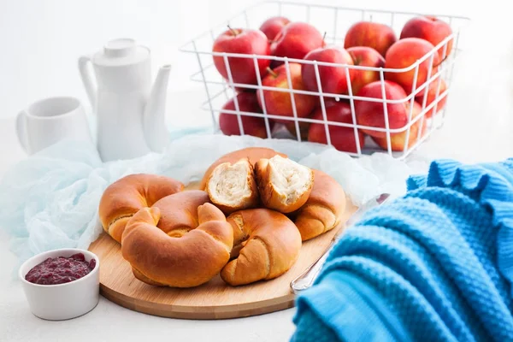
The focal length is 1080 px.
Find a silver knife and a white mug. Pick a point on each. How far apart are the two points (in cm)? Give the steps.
Silver knife: pixel (320, 262), depth: about 120.4 cm
White mug: pixel (51, 123), depth: about 141.5 cm
Gap in the image plane: about 37.8 cm
Depth gap = 141.5 - 120.4 = 21.1 cm
Straight-line distance = sqrt(gap in the image plane^2 + depth gap^2) = sqrt(37.8^2 + 21.1^2) = 43.3 cm
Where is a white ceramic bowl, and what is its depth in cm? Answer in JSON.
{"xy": [61, 292], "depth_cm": 115.4}
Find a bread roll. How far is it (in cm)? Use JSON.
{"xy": [178, 241], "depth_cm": 117.0}
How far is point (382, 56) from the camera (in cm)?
147.0
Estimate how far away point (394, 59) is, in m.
1.408
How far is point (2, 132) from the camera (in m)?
1.666
